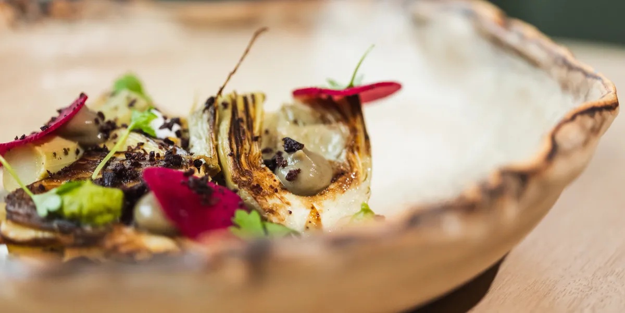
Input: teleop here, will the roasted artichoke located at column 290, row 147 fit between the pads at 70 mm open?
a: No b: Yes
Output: b: Yes
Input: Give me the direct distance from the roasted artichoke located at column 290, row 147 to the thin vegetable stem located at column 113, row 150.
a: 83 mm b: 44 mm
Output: b: 44 mm
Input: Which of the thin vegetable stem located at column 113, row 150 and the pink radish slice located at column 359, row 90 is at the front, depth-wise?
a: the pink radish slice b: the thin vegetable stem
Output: b: the thin vegetable stem
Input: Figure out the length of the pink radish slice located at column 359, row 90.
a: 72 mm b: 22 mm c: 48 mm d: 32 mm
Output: d: 32 mm
